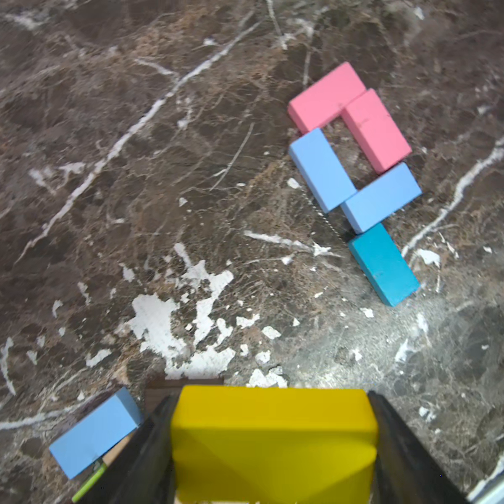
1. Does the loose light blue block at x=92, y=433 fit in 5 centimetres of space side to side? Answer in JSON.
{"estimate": true}
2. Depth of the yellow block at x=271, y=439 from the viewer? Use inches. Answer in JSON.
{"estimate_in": 3.1}
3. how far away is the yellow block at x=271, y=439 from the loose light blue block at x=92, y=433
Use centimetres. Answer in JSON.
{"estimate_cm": 20.6}
